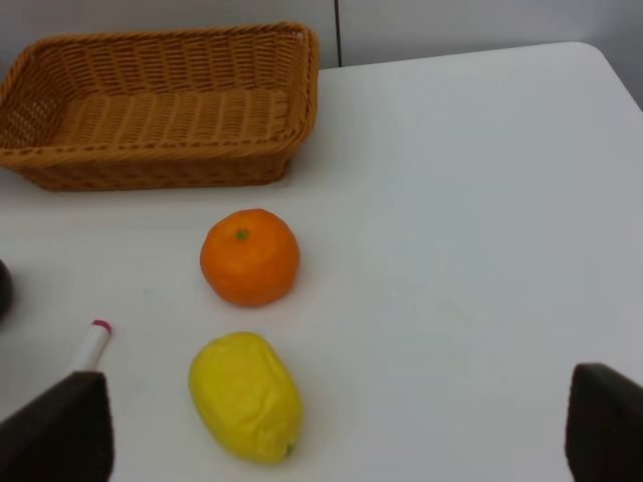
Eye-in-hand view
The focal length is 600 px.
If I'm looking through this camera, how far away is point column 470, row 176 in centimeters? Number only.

53.2

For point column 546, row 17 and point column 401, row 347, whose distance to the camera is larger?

point column 546, row 17

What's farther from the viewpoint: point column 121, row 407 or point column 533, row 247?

point column 533, row 247

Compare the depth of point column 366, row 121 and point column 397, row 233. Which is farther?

point column 366, row 121

